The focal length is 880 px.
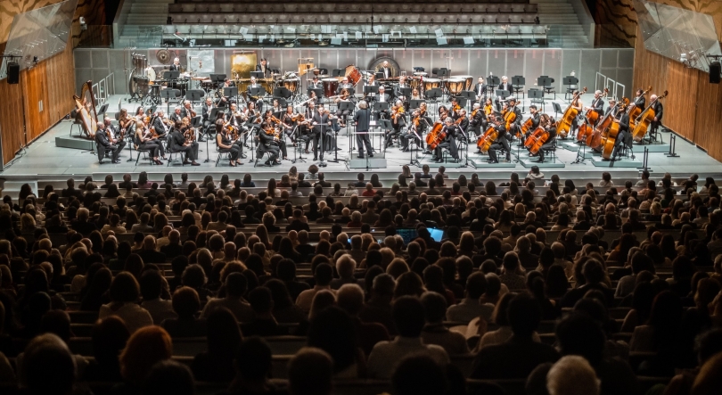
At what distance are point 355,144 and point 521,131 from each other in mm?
4849

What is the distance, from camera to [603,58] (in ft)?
99.8

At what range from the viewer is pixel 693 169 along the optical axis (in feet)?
68.4

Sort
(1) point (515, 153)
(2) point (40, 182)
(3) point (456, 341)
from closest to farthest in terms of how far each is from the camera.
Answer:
(3) point (456, 341) < (2) point (40, 182) < (1) point (515, 153)

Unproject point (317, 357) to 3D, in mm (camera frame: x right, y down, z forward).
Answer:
(-204, 752, 4137)

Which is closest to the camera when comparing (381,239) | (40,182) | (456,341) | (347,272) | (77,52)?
(456,341)

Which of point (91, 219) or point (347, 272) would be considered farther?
point (91, 219)

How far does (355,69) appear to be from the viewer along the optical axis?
28141mm

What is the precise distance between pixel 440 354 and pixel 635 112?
18.1 metres

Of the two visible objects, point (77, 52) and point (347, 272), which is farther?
point (77, 52)

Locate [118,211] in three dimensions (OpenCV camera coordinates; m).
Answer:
(-3.70, 0.22, 13.38)

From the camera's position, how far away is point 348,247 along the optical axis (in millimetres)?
10656

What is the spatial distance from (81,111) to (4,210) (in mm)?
10744

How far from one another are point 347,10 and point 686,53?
14097 mm

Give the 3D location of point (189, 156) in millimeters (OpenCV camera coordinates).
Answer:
(-4099, -980, 20969)

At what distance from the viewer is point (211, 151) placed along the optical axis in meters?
22.9

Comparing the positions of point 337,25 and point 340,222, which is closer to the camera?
point 340,222

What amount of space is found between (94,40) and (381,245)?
22.9 m

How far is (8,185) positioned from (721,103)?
56.6ft

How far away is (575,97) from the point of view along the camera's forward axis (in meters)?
22.1

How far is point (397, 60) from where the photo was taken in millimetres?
31094

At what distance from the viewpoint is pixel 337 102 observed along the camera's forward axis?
72.5 ft

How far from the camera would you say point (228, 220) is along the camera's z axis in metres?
12.5
